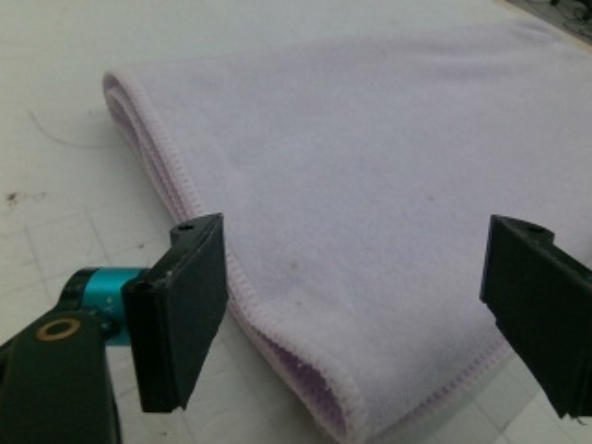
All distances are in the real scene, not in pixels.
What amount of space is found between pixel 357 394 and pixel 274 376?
4.4 cm

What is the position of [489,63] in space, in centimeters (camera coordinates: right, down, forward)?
(13.6, -11.1, 27.3)

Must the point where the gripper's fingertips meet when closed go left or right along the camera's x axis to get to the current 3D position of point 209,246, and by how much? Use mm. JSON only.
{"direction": "left", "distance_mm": 34}

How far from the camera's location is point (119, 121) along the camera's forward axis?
0.180m

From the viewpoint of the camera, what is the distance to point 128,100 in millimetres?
167

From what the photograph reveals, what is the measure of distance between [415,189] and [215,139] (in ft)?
0.290

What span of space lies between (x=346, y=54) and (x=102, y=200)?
0.160 m

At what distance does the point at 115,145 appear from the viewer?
0.178 metres

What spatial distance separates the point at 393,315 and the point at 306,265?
3.3cm

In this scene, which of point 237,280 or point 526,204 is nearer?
point 237,280

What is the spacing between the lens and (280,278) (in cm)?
12.9

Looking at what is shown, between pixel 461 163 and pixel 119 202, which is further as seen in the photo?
pixel 461 163

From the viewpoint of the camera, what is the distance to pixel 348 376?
8.5 centimetres

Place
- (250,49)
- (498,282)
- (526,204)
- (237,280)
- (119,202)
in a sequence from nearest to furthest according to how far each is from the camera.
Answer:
(498,282) < (237,280) < (119,202) < (526,204) < (250,49)

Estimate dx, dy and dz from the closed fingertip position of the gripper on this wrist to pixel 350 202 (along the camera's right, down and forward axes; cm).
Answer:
(0.6, -1.4, 4.9)

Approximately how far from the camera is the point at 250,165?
0.537ft

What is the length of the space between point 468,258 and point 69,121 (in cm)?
18.1

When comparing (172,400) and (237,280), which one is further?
(237,280)

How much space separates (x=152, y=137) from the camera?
0.157 metres

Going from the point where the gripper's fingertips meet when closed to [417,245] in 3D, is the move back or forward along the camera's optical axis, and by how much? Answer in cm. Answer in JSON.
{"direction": "forward", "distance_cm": 3.8}

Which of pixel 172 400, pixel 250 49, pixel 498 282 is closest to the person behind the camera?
pixel 172 400

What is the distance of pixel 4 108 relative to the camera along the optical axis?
18.3cm

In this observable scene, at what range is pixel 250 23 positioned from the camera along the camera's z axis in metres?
0.288

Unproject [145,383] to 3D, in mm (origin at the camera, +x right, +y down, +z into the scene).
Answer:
(-25, 27, 69)

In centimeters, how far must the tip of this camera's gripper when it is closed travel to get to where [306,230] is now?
3.6

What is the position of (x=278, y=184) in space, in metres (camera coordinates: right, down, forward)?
(-0.007, -0.015, 0.160)

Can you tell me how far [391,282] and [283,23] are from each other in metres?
0.238
